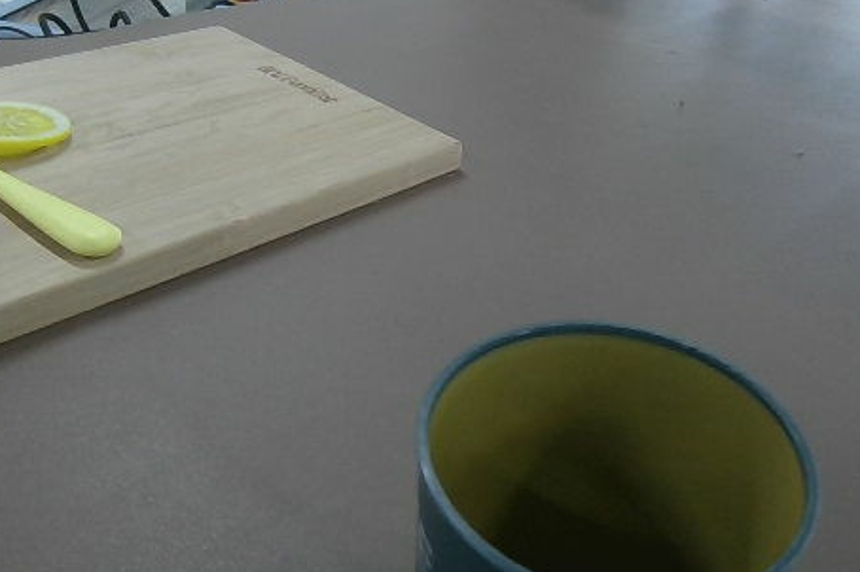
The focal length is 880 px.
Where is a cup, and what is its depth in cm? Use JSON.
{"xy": [616, 510], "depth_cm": 22.0}
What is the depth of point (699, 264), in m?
0.435
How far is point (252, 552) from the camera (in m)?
0.268
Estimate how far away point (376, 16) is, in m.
0.720
